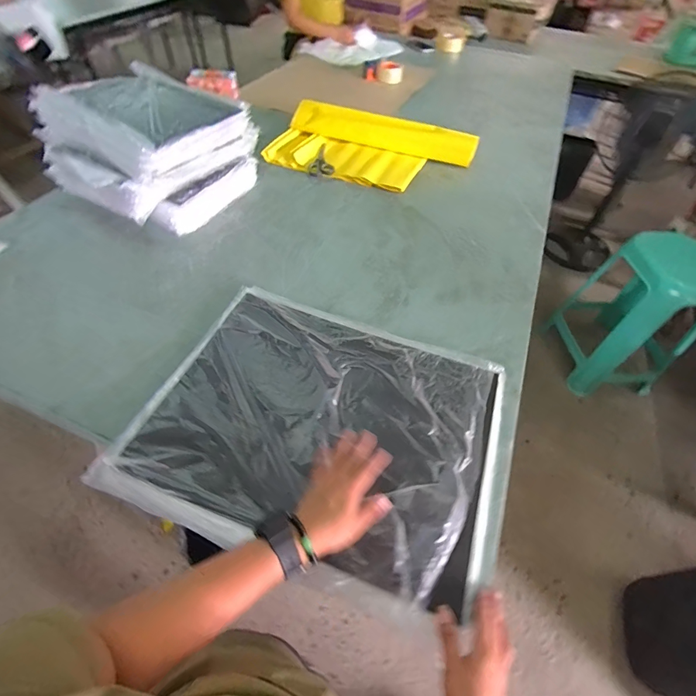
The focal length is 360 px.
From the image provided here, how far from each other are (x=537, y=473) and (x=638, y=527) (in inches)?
14.39

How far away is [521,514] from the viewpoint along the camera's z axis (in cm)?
131.4

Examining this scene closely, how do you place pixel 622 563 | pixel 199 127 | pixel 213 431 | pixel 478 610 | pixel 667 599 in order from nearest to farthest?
1. pixel 478 610
2. pixel 213 431
3. pixel 199 127
4. pixel 667 599
5. pixel 622 563

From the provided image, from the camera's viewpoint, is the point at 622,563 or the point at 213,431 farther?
the point at 622,563

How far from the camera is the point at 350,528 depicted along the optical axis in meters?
0.42

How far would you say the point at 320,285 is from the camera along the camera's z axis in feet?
2.58

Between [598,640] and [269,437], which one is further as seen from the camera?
[598,640]

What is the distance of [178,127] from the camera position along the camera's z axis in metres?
0.78

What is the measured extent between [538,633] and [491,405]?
3.200ft

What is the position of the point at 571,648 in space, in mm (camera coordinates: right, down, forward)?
(662, 891, 1081)

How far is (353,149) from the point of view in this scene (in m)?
1.16

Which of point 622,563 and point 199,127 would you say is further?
point 622,563

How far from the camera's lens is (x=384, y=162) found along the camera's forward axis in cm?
111.5

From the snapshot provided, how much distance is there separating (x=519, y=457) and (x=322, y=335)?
1.12 meters

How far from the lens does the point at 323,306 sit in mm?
745

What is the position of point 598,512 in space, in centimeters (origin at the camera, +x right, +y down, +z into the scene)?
(90.8, 59.4, 132.0)

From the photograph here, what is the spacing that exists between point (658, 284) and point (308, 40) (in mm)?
1918

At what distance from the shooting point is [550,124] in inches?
50.08

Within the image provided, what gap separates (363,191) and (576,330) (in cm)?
148.7

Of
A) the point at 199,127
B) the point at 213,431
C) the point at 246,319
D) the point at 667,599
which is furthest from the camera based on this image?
the point at 667,599

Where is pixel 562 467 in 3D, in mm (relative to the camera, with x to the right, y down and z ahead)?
(833, 465, 1416)

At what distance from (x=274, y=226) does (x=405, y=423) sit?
589mm

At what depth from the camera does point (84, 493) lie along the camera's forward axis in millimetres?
1256
